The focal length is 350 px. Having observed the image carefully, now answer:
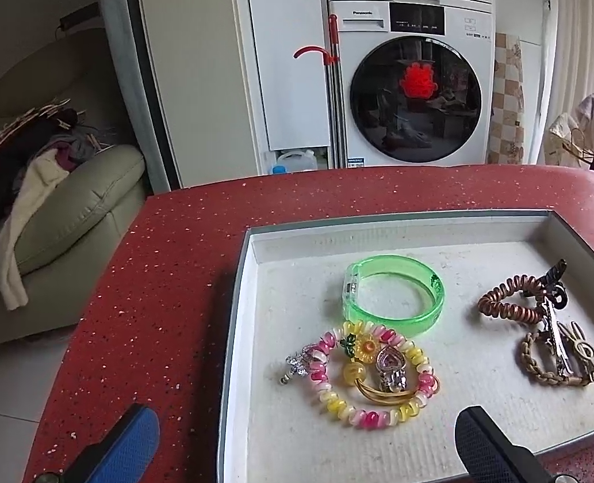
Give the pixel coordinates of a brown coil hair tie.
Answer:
(511, 306)

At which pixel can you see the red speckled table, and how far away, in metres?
(164, 314), 0.272 metres

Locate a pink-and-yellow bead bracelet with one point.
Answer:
(371, 381)

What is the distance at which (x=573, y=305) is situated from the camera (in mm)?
221

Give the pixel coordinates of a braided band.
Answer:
(551, 364)

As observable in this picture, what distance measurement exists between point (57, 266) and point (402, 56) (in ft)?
4.114

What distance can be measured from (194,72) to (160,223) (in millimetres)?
676

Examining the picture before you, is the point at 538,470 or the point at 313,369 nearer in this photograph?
the point at 538,470

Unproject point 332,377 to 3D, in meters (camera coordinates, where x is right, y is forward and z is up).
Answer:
(0.021, 0.196, -0.079)

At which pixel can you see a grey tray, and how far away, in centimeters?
(244, 280), 25.2 centimeters

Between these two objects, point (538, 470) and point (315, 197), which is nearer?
point (538, 470)

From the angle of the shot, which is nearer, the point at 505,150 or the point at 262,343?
the point at 262,343

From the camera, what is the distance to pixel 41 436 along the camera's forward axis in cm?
17.7

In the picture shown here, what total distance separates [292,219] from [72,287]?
0.786m

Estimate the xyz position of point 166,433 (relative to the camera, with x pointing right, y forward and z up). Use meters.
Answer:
(-0.081, 0.181, -0.112)

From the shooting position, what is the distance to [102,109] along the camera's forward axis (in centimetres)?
111.7

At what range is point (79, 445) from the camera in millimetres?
173

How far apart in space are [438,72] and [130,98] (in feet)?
3.330

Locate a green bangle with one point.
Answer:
(394, 301)

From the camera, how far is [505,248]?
290 mm

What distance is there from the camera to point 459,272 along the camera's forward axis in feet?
0.877

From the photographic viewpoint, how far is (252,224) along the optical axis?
368mm

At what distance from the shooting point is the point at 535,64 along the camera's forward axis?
116.0 centimetres
